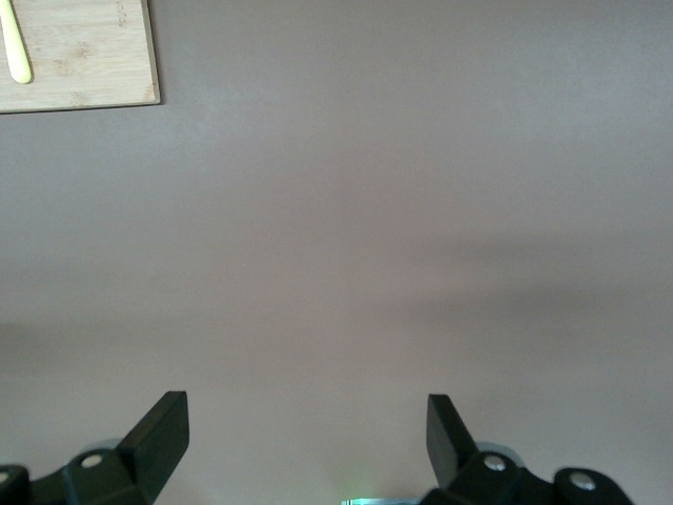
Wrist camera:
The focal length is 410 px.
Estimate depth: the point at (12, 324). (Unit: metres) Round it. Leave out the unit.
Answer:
0.60
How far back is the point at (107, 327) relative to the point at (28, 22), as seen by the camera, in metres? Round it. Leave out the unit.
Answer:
0.11
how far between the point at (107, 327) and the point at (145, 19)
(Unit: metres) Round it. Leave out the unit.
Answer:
0.42
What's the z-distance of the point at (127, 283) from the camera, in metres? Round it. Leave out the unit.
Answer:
0.58
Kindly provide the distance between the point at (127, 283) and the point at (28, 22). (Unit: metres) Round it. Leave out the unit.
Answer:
0.34
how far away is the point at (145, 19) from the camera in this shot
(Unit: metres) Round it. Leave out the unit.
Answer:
0.49
